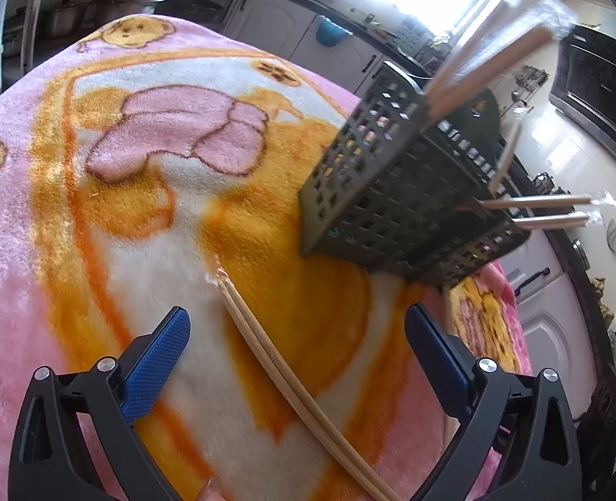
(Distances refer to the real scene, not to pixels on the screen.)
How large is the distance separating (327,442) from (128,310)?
0.388ft

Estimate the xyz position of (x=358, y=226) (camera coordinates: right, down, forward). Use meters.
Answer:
(0.031, -0.014, 0.159)

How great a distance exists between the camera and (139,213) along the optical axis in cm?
12.4

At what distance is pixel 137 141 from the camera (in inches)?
5.77

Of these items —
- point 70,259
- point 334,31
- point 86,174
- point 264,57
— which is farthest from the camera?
point 334,31

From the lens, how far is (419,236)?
17.1cm

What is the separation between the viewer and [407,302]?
0.678 feet

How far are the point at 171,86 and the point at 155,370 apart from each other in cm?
25.4

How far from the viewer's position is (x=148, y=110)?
16.6cm

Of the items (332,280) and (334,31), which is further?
(334,31)

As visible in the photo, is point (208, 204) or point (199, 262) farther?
point (208, 204)

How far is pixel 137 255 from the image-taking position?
4.47 inches

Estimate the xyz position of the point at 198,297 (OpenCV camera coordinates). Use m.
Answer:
(-0.053, 0.024, 0.121)

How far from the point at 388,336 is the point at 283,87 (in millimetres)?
340

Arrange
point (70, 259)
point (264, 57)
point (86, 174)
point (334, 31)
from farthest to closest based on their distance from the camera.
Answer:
point (334, 31)
point (264, 57)
point (86, 174)
point (70, 259)

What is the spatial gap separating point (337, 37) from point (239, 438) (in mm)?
1443

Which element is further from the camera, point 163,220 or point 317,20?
point 317,20

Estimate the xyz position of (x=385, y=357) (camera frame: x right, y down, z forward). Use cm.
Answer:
(5.3, 7.2, 16.3)

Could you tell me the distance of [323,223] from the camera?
0.524 ft

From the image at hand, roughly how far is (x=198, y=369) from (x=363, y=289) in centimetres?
12.4

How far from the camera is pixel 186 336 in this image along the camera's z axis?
0.104 m

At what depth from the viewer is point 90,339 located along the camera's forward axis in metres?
0.081

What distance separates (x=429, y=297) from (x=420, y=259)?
0.051 metres
